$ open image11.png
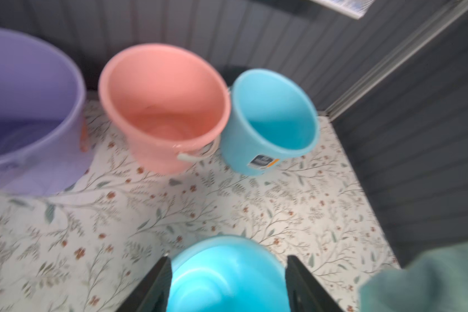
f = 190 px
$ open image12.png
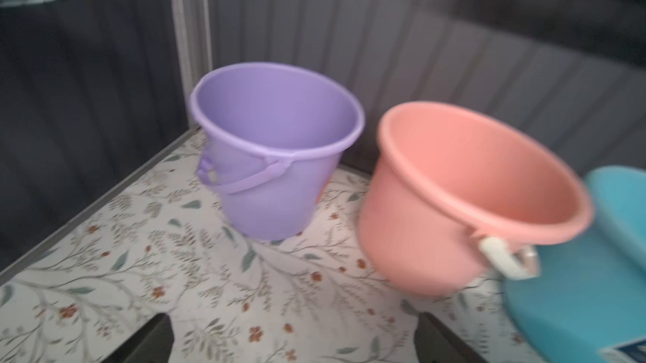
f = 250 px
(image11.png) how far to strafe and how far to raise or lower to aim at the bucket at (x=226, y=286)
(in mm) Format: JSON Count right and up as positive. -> {"right_mm": -1, "up_mm": -284}
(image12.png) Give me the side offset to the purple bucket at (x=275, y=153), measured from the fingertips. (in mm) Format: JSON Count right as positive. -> {"right_mm": -15}
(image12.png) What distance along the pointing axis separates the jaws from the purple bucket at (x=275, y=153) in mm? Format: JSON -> {"estimate_mm": 159}
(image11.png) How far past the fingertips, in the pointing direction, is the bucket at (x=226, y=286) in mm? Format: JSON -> {"estimate_mm": 158}
